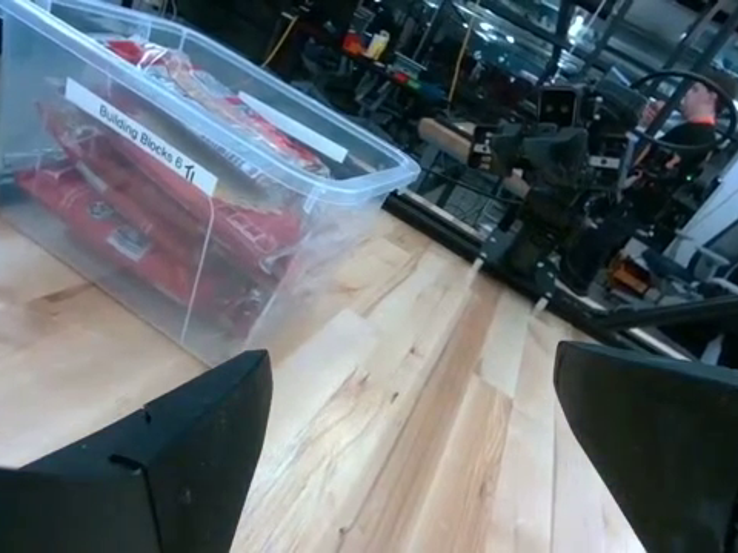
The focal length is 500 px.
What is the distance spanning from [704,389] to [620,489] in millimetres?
25

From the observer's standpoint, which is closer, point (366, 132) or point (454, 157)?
point (366, 132)

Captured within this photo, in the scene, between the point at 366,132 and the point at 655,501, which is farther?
the point at 366,132

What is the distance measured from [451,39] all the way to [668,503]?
4.520m

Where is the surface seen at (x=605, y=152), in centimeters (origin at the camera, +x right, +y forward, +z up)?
(28.7, 60.6, 15.0)

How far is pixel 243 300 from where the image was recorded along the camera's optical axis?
0.990ft

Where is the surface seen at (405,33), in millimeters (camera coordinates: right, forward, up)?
(295, 4097, 2002)

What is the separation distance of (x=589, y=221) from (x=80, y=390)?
1.995ft

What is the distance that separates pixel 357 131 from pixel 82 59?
20.4 cm

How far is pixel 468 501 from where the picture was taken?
0.335 metres

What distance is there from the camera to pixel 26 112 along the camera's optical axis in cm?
31.1

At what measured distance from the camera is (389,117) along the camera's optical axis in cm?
423.3

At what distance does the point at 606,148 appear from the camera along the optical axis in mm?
605

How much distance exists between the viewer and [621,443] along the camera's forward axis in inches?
3.25

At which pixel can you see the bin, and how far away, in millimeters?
(185, 200), 286 millimeters

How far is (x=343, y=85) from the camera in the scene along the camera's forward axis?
4333 mm

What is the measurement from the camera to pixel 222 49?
1.417 feet

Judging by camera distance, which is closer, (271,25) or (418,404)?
(418,404)
